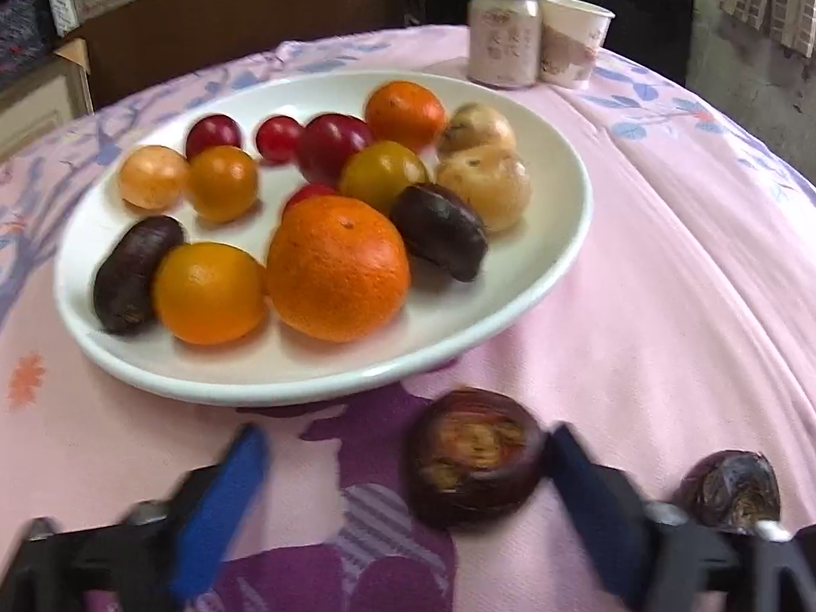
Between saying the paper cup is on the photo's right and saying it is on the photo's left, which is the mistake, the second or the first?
The second.
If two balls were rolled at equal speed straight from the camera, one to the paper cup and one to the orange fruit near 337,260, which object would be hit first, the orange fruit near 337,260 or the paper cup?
The orange fruit.
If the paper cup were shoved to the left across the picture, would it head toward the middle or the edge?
The middle.
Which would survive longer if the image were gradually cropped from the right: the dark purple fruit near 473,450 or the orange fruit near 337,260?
The orange fruit.
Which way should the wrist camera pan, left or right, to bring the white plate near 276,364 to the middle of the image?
Left.
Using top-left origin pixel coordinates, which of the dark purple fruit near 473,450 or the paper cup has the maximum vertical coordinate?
The dark purple fruit.
